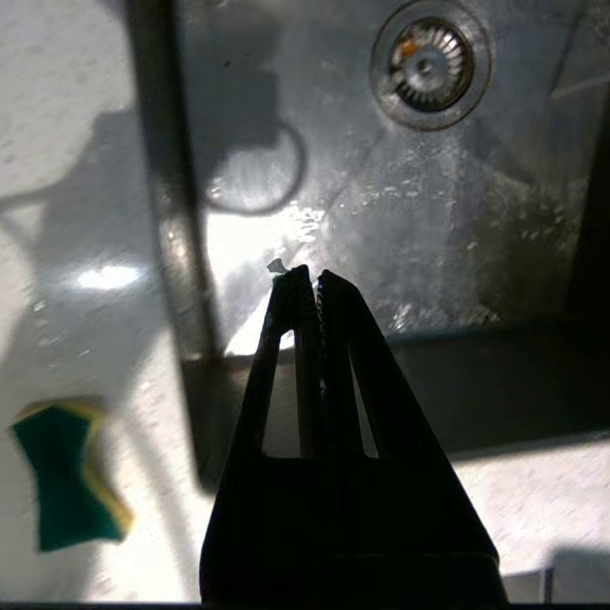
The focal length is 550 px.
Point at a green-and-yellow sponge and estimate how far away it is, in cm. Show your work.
Location: (84, 511)
Opposite edges: (56, 400), (87, 540)
Apparent span = √((87 - 56)² + (540 - 400)²) = 143 px
Real span ≈ 8.8 cm
Depth = focal length × real span / apparent span = 550 × 8.8 / 143 = 33.8 cm
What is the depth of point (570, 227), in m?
0.559
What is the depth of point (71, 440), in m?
0.325
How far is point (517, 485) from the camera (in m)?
0.383
